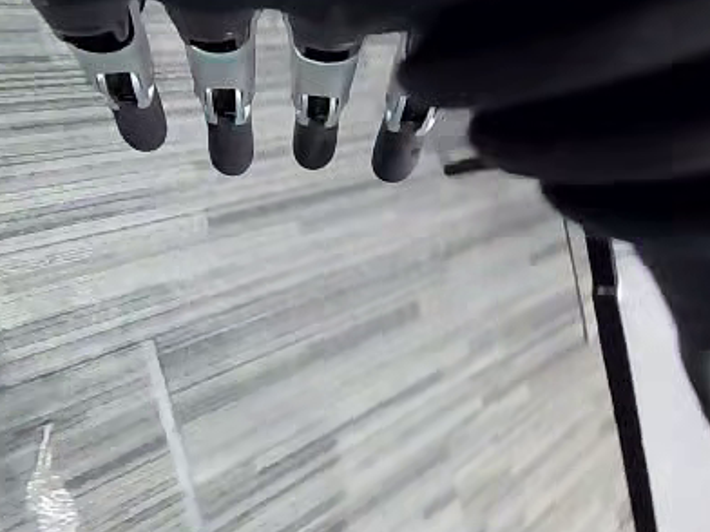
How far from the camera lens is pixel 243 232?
2.067ft

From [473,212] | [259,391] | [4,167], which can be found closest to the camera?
[4,167]

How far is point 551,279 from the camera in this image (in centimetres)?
99.7

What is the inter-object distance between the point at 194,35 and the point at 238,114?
0.06 m

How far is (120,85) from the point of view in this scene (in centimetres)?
13.7

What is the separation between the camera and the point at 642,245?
7.8 cm

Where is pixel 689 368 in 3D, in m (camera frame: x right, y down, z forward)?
(0.063, 0.019, 0.108)

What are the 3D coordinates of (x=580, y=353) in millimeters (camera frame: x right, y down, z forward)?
(417, 161, 1042)

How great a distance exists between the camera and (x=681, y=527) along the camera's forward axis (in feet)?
3.97

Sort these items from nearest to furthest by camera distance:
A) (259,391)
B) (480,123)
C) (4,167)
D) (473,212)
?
(480,123) → (4,167) → (259,391) → (473,212)

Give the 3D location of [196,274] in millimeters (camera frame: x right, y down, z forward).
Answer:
(-174, 9, 595)

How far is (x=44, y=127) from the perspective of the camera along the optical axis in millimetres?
503

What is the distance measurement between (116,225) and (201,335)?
0.15 m

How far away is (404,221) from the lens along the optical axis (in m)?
0.79

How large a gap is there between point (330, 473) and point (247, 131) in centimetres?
60.9

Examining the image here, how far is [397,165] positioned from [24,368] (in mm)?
460

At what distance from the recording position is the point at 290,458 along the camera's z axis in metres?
0.67

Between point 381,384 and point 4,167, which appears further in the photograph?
point 381,384

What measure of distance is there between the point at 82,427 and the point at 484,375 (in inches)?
22.93

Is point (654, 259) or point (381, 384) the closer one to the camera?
point (654, 259)

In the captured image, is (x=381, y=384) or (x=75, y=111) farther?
(x=381, y=384)

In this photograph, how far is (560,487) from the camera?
3.252 ft

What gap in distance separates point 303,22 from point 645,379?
4.139 ft
